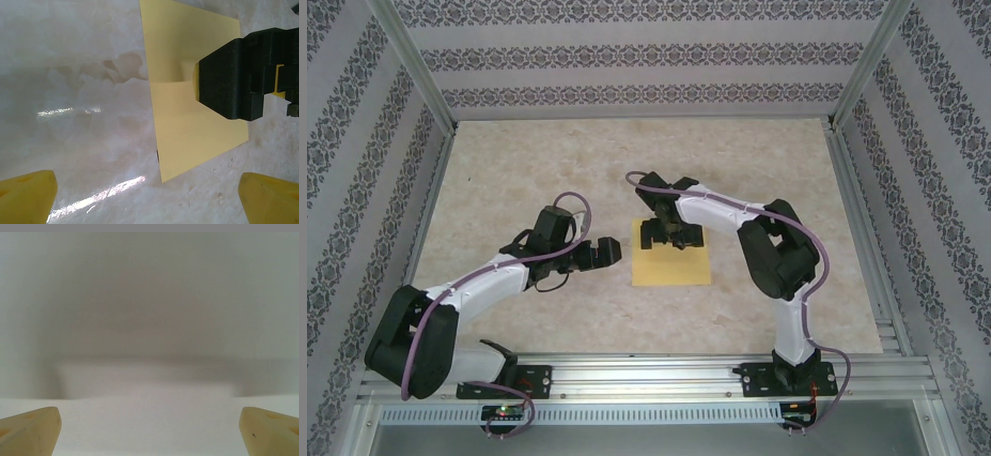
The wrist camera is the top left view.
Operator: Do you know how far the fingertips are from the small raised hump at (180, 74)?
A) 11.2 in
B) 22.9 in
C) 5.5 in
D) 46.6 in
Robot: C)
